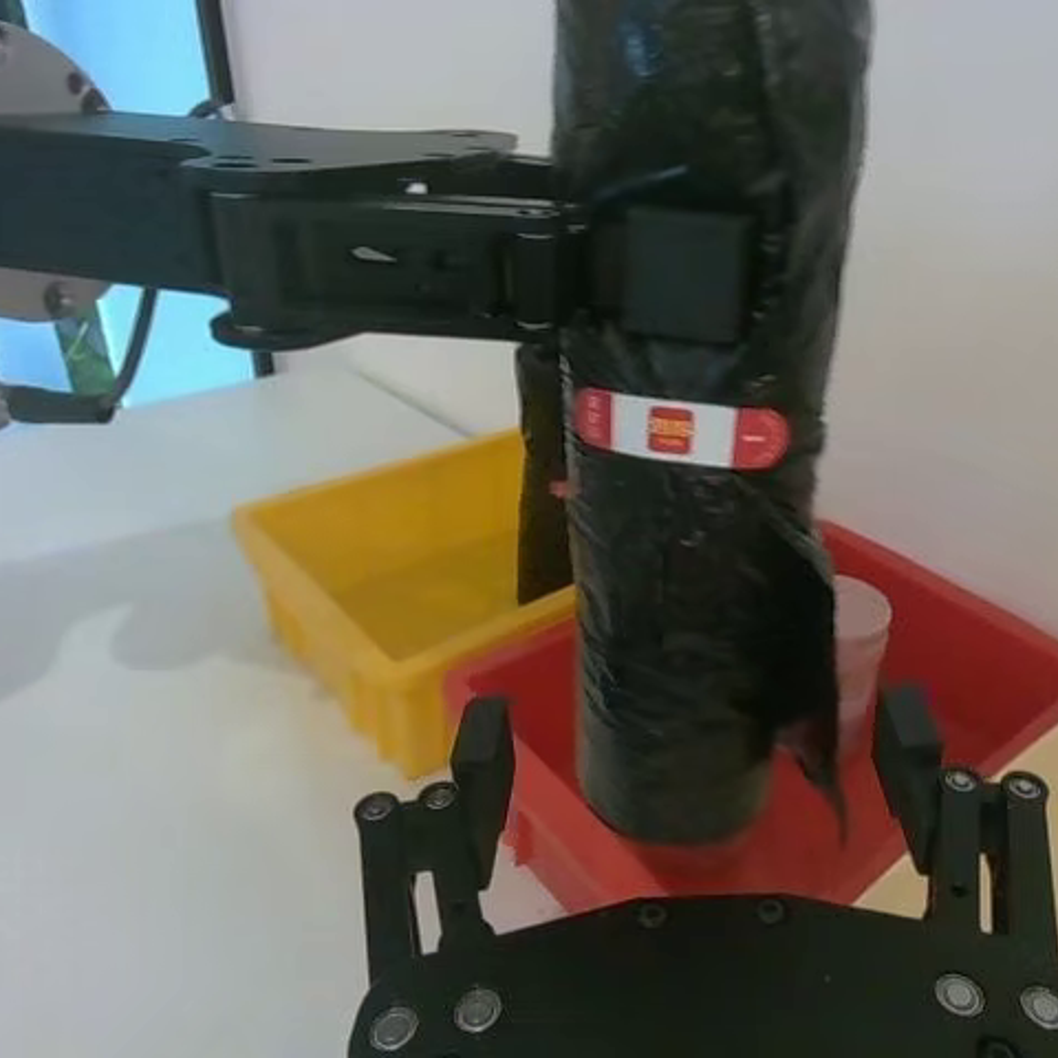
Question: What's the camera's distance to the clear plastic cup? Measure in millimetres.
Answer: 390 mm

